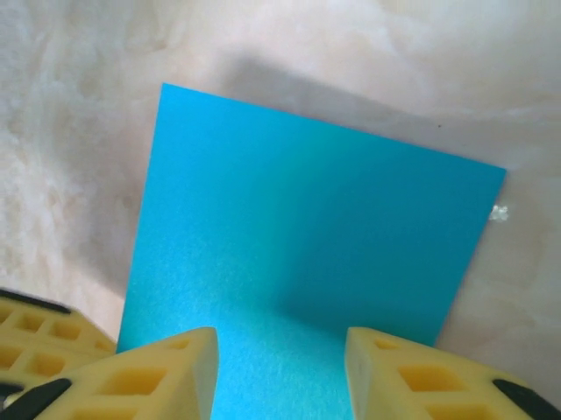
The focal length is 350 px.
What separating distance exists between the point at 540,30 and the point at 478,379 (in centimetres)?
7.4

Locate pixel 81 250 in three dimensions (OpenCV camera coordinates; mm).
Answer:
(-122, 23, 209)

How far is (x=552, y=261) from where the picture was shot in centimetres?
7.5

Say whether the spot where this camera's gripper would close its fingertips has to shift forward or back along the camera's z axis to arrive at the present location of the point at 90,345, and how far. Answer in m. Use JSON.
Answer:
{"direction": "forward", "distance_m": 0.032}

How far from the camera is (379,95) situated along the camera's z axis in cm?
9.5

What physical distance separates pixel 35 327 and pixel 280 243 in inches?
3.86

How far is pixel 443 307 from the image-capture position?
85mm

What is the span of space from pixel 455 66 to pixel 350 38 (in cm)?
3.1

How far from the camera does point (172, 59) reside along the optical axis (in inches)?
5.76

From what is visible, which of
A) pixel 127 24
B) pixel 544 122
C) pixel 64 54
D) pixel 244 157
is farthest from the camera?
pixel 64 54

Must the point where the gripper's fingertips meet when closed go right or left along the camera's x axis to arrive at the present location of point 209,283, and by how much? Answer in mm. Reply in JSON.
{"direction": "left", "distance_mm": 24}

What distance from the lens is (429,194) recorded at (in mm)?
83

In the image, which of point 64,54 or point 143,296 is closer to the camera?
point 143,296

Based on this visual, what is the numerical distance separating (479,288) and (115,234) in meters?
0.17

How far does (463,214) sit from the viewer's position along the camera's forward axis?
81 mm

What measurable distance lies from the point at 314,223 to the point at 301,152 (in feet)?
0.07

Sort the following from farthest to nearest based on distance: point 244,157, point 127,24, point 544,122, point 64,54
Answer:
point 64,54, point 127,24, point 244,157, point 544,122

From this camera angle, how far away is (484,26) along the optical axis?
0.08 meters

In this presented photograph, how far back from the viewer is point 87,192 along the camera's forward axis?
0.654 ft

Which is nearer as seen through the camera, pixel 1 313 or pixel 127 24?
pixel 1 313

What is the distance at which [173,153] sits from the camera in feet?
0.36

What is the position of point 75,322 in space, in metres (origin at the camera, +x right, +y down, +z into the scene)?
(-0.079, 0.042, 0.131)

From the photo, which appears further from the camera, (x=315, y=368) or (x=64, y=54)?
(x=64, y=54)

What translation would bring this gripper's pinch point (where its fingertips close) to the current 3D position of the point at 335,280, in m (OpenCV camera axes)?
(0.014, -0.017, 0.001)

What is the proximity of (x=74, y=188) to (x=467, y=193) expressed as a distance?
215 millimetres

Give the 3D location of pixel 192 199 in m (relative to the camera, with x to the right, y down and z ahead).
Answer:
(-0.028, -0.004, 0.110)

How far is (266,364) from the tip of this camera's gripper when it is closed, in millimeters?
20
